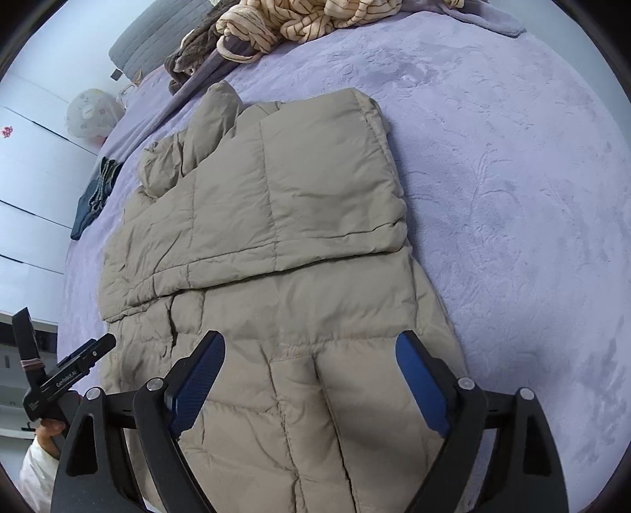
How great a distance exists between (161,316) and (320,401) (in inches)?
8.33

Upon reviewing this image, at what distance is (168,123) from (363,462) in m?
0.757

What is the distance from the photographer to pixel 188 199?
245 mm

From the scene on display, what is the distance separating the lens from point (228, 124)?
260 mm

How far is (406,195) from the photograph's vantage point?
0.603 ft

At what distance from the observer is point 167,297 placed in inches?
9.86

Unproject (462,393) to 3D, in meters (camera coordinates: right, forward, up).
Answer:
(0.052, 0.062, -0.042)

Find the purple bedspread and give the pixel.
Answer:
[512,197]

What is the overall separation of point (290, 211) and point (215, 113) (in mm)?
209

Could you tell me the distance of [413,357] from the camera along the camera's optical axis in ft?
0.297

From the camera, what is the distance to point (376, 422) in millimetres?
125

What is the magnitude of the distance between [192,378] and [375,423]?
0.113 m

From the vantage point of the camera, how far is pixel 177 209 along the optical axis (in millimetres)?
249

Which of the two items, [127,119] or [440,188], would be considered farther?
[127,119]

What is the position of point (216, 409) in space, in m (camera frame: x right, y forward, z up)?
(-0.080, 0.173, -0.120)

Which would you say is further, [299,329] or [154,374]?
[154,374]

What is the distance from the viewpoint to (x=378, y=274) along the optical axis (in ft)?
0.494

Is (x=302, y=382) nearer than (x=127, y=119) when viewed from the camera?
Yes
